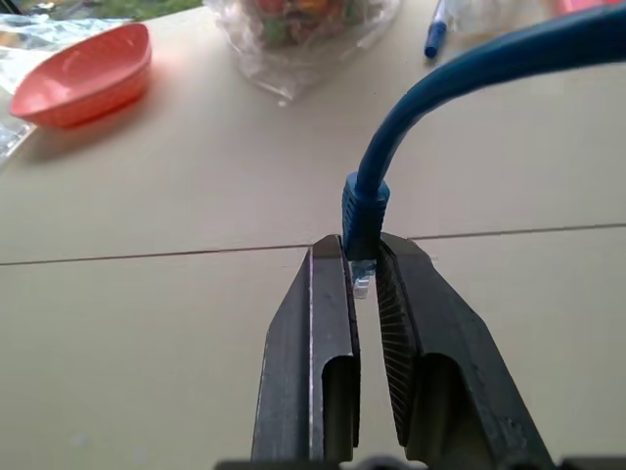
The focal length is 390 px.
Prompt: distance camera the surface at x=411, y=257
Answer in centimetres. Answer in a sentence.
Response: The z-distance from the camera to the surface at x=411, y=257 is 8.0 centimetres.

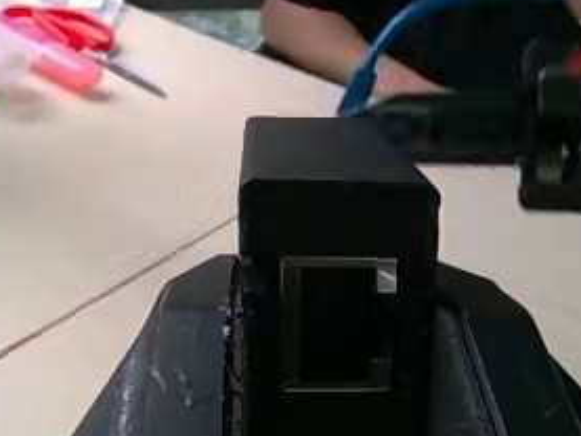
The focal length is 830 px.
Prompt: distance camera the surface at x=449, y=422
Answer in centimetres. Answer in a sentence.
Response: The z-distance from the camera to the surface at x=449, y=422 is 7.8 centimetres.

